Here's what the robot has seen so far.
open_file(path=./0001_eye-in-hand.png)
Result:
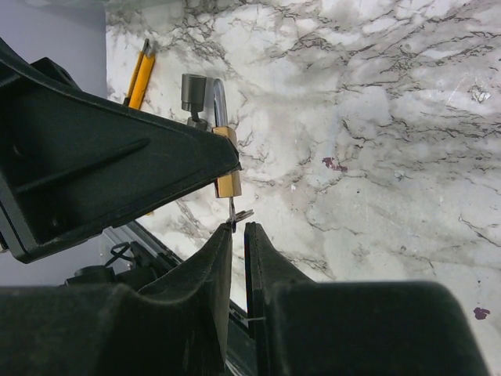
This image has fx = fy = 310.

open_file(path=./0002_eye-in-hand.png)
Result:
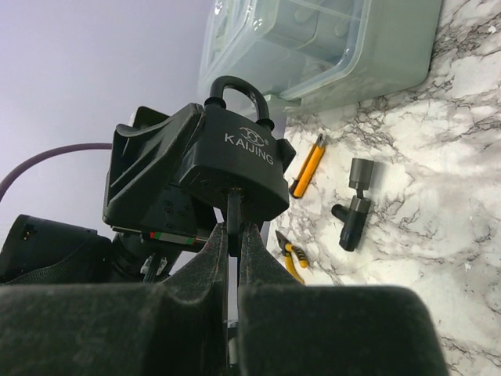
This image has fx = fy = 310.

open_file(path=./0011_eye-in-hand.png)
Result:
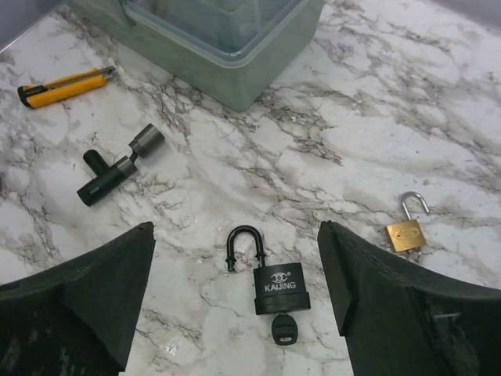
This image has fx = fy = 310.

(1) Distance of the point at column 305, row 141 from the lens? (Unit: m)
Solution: 0.405 m
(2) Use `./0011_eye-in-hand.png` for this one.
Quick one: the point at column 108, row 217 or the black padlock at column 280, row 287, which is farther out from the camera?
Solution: the point at column 108, row 217
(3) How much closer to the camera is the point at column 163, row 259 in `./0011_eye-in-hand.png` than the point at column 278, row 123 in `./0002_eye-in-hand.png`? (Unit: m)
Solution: 0.423 m
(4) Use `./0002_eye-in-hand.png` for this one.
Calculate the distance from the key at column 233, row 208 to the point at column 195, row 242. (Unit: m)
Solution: 0.076 m
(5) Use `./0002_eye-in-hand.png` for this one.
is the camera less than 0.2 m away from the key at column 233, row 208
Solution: yes
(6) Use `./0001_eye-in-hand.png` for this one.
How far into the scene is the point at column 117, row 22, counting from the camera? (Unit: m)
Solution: 0.531 m
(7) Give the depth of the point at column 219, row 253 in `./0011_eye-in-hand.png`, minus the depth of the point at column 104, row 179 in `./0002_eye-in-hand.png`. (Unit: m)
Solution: -0.311 m
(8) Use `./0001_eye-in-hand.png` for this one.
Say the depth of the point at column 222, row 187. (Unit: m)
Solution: 0.133 m
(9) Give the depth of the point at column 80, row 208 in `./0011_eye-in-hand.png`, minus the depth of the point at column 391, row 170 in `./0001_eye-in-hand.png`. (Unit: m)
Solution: 0.157 m
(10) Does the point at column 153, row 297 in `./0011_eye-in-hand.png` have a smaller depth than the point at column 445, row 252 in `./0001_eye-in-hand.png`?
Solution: no
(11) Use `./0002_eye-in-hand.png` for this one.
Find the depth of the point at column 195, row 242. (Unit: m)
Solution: 0.211 m
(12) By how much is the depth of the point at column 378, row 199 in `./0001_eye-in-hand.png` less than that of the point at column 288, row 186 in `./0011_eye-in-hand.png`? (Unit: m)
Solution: 0.142 m
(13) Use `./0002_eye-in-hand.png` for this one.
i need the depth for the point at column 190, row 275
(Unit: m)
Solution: 0.084 m
